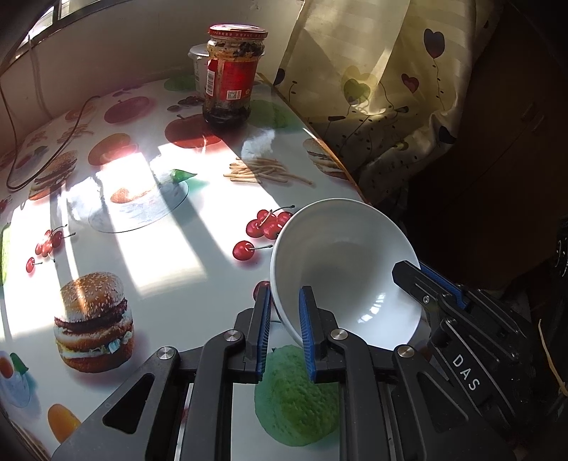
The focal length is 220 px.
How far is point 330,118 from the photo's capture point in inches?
14.95

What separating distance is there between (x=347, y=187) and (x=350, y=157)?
0.640ft

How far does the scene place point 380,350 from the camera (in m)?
0.070

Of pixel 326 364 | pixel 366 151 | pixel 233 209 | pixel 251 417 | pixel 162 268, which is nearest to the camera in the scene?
pixel 326 364

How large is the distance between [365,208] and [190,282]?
0.142 metres

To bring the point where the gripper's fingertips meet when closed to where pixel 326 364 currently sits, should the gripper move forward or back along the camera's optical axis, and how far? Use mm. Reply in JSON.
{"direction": "back", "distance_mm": 65}

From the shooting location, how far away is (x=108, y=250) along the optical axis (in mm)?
146

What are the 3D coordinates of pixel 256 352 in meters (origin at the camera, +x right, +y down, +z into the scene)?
(-0.010, 0.043, 0.073)

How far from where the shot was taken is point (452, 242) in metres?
0.660

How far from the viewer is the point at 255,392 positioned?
0.129 m

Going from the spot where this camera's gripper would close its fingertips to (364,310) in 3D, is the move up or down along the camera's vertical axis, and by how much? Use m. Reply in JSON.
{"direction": "down", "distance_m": 0.020}

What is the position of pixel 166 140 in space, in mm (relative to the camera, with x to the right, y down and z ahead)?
(-141, -119, 220)

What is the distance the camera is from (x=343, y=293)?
0.154 meters

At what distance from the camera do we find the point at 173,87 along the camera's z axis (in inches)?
11.34

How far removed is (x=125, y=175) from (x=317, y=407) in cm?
28.7

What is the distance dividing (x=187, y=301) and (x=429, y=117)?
0.535 metres

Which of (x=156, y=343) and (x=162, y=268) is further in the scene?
(x=162, y=268)

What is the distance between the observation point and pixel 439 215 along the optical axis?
0.664 metres

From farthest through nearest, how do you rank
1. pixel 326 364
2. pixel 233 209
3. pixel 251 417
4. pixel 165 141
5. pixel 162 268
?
pixel 165 141
pixel 233 209
pixel 162 268
pixel 251 417
pixel 326 364

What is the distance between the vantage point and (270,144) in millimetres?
253

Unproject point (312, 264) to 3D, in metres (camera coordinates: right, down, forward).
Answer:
(0.021, 0.018, 0.147)

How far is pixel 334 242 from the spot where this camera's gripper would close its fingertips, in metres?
0.053

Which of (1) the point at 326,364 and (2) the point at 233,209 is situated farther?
(2) the point at 233,209

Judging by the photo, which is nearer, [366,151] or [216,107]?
[216,107]

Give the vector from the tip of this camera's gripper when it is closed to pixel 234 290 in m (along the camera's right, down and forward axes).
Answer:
(-0.037, 0.006, 0.032)

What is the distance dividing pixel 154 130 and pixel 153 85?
0.179 m
